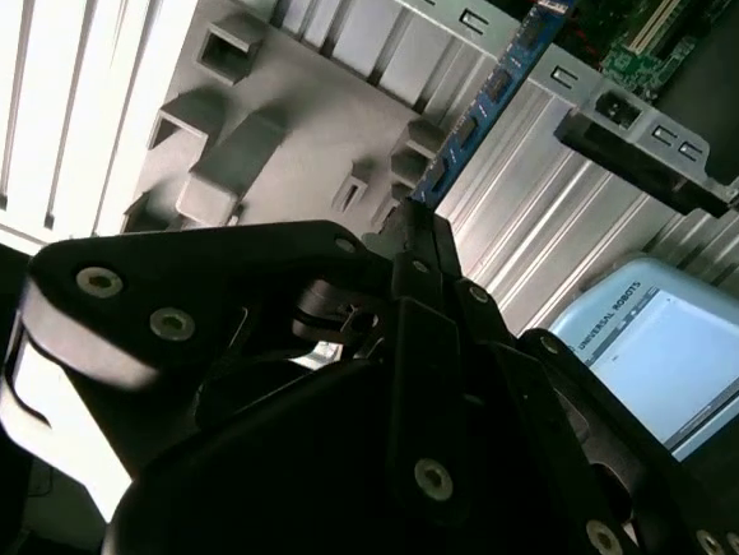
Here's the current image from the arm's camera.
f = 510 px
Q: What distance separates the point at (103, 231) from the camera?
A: 45.9 cm.
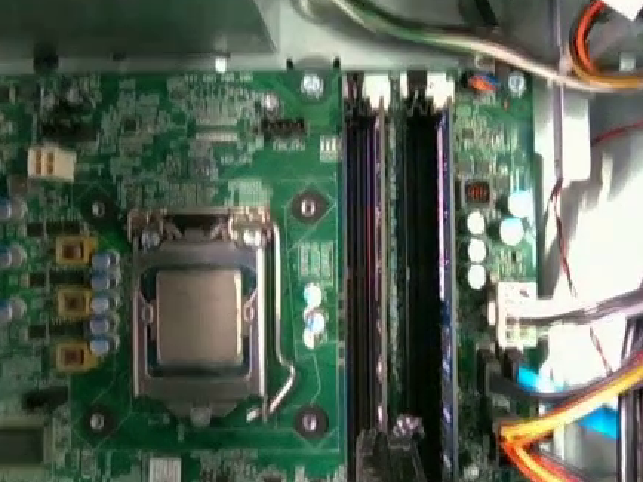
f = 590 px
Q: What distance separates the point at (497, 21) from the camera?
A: 21.5 cm.
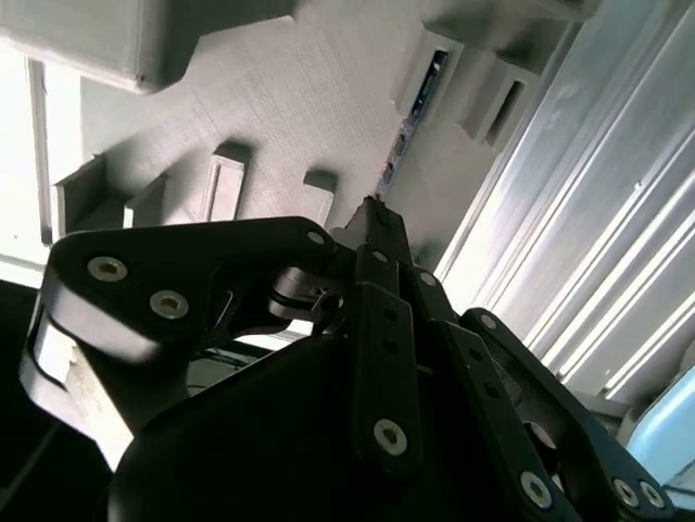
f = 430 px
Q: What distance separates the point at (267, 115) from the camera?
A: 21.4 cm.
